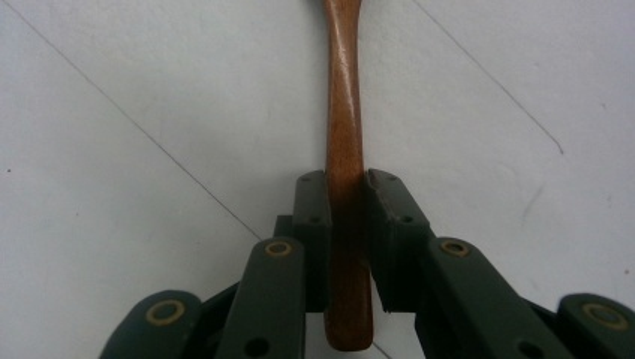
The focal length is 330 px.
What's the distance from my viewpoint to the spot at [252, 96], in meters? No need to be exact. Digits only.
0.11
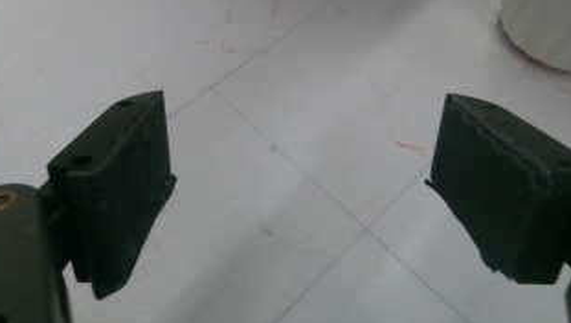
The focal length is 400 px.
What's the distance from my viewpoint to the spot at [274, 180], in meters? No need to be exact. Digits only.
0.16
